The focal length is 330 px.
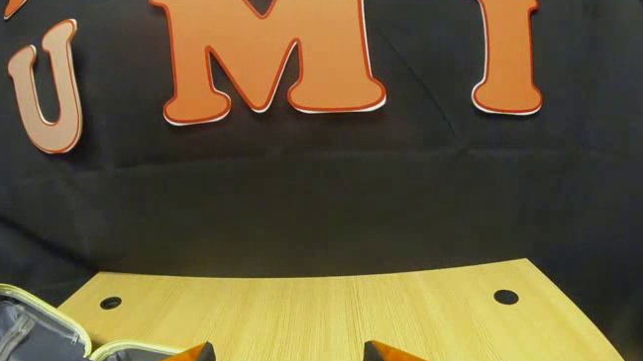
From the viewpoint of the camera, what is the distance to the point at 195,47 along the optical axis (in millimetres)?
432

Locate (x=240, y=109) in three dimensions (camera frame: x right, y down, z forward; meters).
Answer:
(-0.125, -0.130, 0.479)

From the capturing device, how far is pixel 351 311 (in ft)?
1.75

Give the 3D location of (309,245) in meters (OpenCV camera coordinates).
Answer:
(-0.022, 0.142, 0.601)

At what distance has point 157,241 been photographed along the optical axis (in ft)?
1.93

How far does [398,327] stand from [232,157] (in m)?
0.43

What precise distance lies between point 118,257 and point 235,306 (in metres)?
0.32

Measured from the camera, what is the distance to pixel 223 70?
0.45m

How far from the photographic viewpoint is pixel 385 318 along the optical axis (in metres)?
0.51

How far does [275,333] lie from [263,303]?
101 mm

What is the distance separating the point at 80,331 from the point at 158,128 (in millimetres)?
416

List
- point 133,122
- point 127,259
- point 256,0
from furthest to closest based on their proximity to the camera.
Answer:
point 127,259 → point 133,122 → point 256,0

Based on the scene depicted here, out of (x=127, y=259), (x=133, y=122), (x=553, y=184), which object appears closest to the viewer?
(x=133, y=122)

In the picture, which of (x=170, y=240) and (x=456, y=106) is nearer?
(x=456, y=106)

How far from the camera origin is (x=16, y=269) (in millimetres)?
566

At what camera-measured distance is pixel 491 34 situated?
16.88 inches

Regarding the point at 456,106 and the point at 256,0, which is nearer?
the point at 256,0

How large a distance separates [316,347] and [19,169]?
0.79 metres

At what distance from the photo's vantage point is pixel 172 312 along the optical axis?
52.3 centimetres

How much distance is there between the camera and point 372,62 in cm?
45.4

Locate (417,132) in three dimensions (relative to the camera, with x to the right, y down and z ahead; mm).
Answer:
(159, -92, 503)

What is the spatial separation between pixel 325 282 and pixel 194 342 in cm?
29.9

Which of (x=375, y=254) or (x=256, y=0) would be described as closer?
(x=256, y=0)
